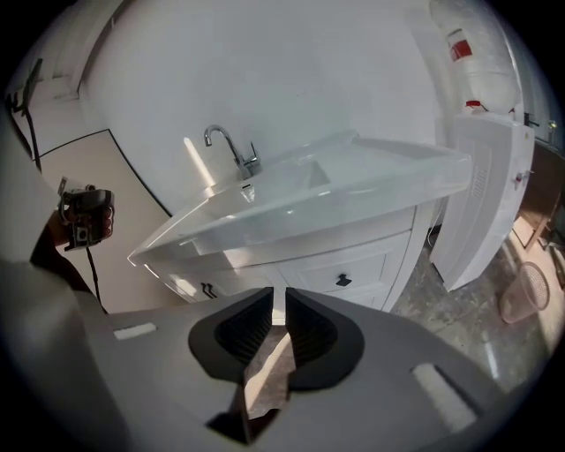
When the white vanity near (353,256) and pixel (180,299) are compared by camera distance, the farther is pixel (180,299).
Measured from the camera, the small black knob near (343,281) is 29.3 centimeters away.
